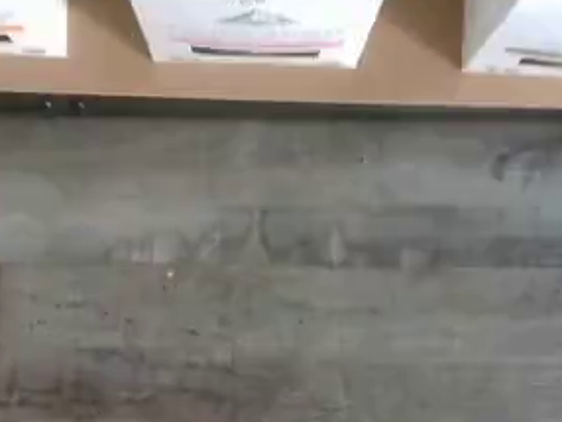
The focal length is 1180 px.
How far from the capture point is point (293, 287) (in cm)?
75.1

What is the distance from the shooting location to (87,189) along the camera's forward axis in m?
0.756

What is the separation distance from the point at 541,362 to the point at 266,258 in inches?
7.30

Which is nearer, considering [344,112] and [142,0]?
[142,0]

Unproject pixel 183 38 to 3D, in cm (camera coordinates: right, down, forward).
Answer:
(-5.2, -9.1, 63.1)

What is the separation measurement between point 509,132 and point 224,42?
0.739ft

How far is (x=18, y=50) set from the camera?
677 mm

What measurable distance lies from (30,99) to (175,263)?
0.460 feet

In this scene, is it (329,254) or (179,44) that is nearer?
(179,44)

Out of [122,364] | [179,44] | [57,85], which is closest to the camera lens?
[179,44]

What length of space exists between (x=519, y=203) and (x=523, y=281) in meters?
0.050

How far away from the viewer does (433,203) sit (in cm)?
76.1

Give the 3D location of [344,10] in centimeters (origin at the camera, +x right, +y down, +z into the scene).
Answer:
(3.0, -9.5, 57.2)

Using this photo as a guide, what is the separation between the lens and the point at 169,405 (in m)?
0.739

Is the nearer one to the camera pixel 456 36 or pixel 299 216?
pixel 456 36

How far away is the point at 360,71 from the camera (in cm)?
69.9

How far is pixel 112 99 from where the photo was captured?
0.761 m

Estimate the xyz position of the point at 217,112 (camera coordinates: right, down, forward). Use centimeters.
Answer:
(-4.1, -6.3, 76.4)

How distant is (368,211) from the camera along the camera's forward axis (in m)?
0.759

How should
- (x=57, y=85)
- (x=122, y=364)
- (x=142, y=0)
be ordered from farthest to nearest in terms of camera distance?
(x=122, y=364) → (x=57, y=85) → (x=142, y=0)

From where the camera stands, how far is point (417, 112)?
76.8 cm

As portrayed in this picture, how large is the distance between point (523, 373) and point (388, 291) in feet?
0.326

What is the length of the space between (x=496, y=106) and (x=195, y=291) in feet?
0.711
